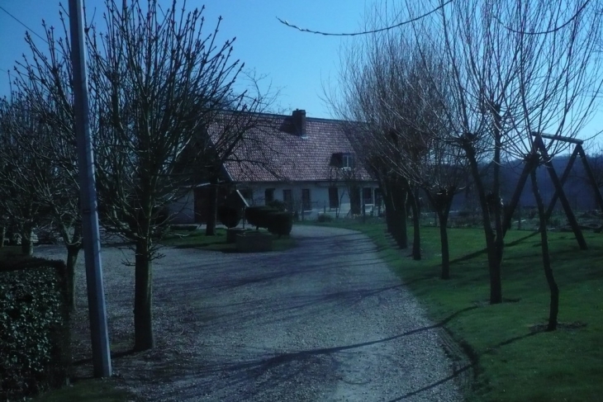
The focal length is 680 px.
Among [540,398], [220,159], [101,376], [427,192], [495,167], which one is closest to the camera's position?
[540,398]

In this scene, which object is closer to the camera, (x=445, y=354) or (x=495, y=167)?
(x=445, y=354)

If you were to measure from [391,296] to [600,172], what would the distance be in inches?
1035

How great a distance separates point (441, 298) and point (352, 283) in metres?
3.18

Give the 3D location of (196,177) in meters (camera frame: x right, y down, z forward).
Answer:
(-1.44, -0.33, 9.29)

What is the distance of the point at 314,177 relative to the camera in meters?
42.4

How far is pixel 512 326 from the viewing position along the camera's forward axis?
9242 mm

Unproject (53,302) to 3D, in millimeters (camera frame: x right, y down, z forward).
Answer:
(-2658, 1088, 7254)

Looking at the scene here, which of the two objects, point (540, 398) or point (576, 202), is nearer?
point (540, 398)

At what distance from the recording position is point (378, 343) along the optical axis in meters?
9.20

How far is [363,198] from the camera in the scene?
42.7 metres

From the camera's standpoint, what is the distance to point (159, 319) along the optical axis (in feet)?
38.7

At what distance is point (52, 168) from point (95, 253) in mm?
3880

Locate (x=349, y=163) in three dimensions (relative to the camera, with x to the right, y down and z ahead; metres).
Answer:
(2.33, -1.79, 32.62)

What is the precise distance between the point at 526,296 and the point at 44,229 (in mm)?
9252

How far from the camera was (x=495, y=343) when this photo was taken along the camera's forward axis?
27.2 feet

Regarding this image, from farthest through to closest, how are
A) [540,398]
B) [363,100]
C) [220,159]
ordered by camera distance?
1. [363,100]
2. [220,159]
3. [540,398]

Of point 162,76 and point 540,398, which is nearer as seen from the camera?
point 540,398

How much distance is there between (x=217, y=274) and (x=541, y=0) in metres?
11.6

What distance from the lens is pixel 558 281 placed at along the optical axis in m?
13.7

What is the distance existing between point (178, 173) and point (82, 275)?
418 inches

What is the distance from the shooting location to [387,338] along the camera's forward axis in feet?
31.4

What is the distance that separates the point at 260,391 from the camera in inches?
280
